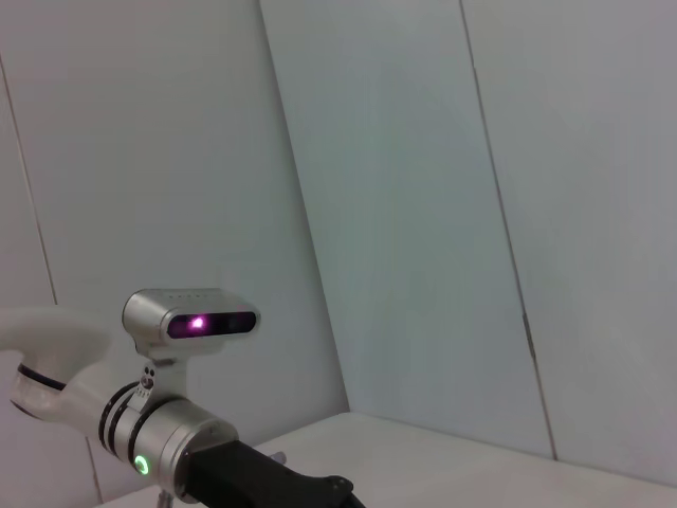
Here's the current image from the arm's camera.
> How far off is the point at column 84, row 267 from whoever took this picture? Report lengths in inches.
About 32.2in
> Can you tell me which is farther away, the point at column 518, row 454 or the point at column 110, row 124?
The point at column 110, row 124
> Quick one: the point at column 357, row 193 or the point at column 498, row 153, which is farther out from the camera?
The point at column 357, row 193
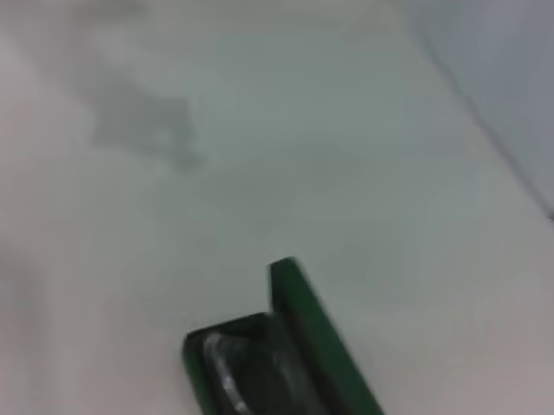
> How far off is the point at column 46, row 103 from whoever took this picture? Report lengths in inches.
About 18.5in
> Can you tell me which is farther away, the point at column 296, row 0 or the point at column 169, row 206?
The point at column 296, row 0
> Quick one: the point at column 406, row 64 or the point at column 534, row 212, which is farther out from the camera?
The point at column 406, row 64
